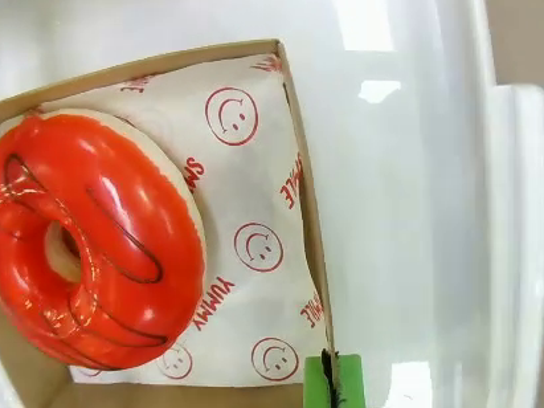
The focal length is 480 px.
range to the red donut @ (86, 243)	14 cm
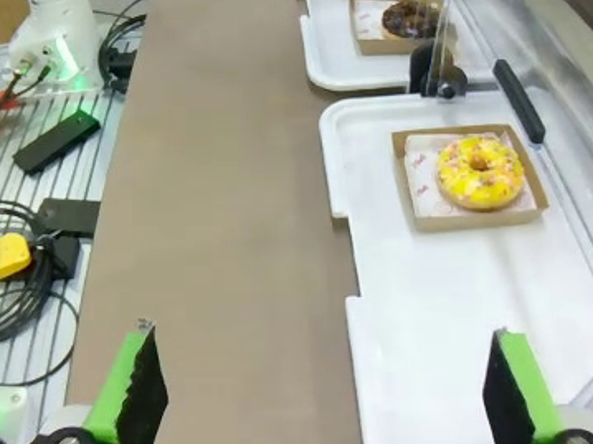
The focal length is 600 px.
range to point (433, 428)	46 cm
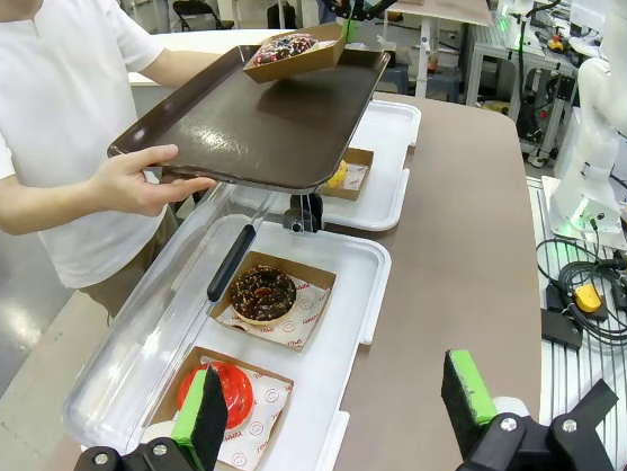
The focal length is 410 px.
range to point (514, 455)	8 cm
